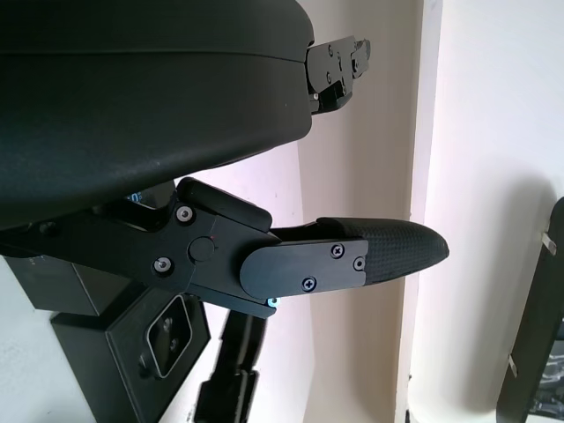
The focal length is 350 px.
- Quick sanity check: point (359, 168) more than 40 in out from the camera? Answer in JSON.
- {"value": false}
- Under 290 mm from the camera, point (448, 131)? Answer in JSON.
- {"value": false}
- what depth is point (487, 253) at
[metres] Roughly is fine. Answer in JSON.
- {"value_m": 0.75}
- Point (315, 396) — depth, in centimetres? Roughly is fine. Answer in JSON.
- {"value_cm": 99}
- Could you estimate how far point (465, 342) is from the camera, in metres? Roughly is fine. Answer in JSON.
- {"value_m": 0.86}
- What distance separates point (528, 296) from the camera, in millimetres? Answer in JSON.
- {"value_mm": 781}
